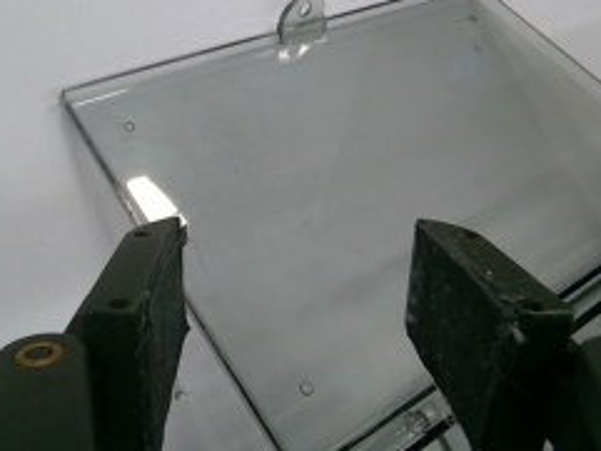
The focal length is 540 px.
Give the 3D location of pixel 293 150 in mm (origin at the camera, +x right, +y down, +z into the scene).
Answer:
(-3, -25, 184)

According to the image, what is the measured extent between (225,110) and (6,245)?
8.0 cm

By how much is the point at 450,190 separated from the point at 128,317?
0.157 meters

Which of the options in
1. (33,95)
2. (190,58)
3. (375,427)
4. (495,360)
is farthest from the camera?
(190,58)

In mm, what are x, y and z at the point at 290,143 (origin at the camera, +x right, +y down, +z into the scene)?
(-4, -27, 184)

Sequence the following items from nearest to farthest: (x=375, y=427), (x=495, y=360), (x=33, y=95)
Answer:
(x=495, y=360)
(x=375, y=427)
(x=33, y=95)

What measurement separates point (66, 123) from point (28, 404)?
11.8 cm

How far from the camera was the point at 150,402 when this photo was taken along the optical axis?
7.5 cm

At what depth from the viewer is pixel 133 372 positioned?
71 millimetres

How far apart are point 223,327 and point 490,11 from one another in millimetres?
187

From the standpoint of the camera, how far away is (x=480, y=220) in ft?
0.676

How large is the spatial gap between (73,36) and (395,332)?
0.139m

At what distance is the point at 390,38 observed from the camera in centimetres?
21.9

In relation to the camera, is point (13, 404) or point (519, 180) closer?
point (13, 404)

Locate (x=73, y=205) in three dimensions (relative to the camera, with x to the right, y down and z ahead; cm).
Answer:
(-6.4, -0.6, 14.8)

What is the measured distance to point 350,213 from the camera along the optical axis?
0.184 metres

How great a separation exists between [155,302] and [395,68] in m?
0.163

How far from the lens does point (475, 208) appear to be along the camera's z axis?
207 mm

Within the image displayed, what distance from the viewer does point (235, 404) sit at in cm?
14.7

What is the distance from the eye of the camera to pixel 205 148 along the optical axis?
0.561ft

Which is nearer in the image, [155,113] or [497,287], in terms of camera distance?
[497,287]

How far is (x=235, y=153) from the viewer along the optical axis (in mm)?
175

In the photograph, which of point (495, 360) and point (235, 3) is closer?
point (495, 360)
